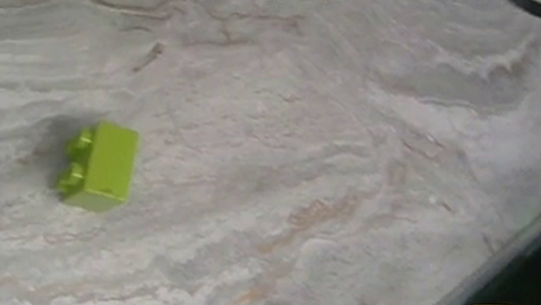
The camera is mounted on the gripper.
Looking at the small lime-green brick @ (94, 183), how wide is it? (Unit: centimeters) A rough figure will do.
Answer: 3 centimeters
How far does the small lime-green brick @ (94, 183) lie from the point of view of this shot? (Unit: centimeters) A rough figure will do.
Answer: 26 centimeters
